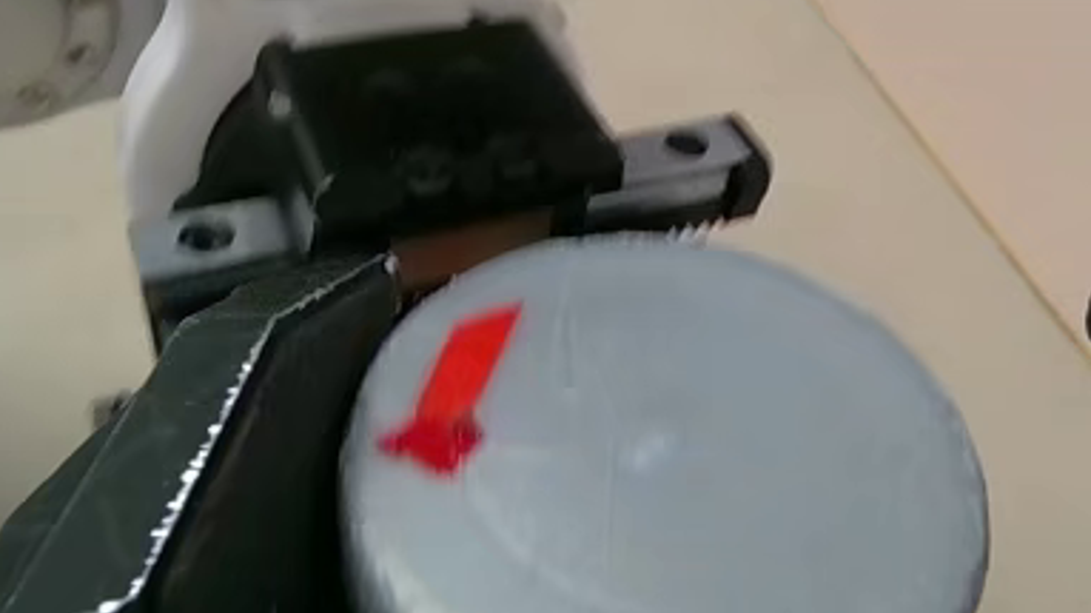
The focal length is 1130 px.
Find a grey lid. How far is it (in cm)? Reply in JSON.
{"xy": [702, 554], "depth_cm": 7.4}
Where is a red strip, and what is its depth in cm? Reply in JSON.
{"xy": [442, 434], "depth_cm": 8.0}
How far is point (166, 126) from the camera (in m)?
0.138
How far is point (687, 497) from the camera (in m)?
0.077
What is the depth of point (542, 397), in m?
0.083
